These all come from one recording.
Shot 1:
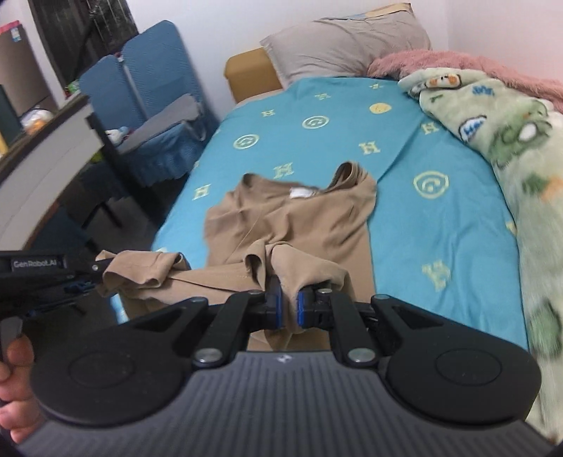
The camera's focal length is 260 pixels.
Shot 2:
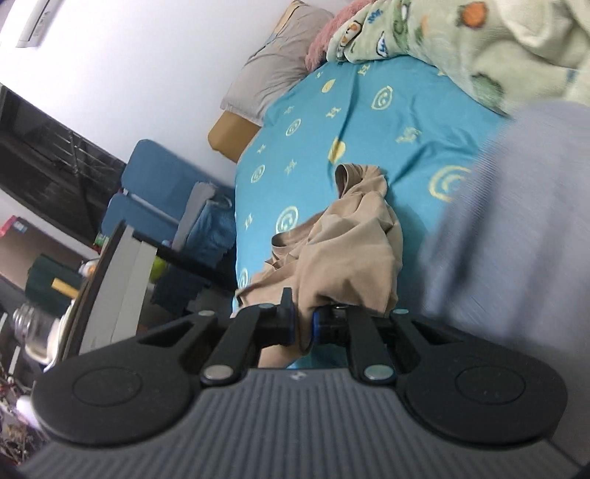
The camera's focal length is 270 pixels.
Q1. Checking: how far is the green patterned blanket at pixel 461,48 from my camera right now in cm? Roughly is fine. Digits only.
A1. 27

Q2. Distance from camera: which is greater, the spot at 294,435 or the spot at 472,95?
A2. spot at 472,95

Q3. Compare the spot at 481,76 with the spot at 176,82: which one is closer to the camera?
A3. spot at 481,76

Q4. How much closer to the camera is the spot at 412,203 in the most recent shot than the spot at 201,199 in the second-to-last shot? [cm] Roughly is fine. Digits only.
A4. 21

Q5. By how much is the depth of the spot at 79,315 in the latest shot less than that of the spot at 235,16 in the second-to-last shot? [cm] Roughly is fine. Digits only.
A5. 37

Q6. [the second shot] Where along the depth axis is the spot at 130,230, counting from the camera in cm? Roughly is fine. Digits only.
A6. 91

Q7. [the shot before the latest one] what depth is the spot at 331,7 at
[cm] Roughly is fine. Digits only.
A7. 85

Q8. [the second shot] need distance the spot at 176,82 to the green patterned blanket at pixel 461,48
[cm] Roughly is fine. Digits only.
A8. 136

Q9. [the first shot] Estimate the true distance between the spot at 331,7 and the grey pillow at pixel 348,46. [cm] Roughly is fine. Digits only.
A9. 27

